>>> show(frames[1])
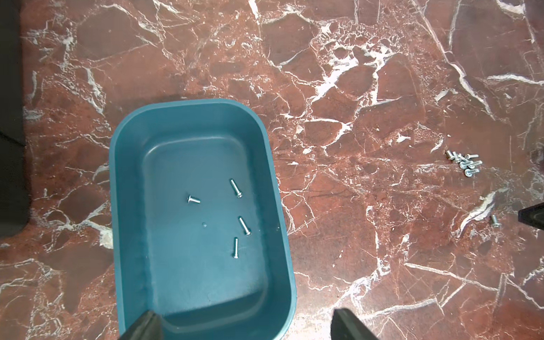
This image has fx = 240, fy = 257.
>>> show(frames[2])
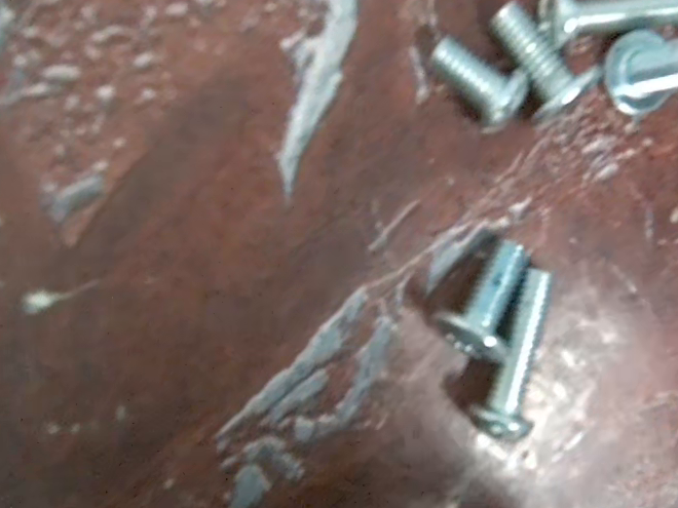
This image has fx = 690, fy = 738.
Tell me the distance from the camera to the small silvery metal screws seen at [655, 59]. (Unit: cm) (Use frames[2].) 10
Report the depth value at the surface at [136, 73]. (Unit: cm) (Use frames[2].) 9
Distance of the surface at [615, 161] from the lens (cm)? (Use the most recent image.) 10
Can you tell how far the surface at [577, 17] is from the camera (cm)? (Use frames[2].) 9
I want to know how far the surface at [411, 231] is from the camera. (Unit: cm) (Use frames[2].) 10
